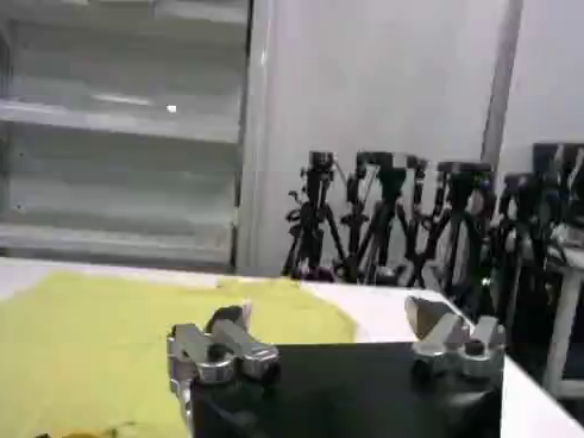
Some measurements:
Out of pixel (18, 91) and pixel (108, 330), closest to the camera is pixel (108, 330).
Looking through the camera, pixel (322, 55) is about 1.73 m away.
Pixel (261, 167) has a depth from the camera of 1.76 m.
For pixel (5, 251) versus pixel (268, 323), closer to the camera is pixel (268, 323).
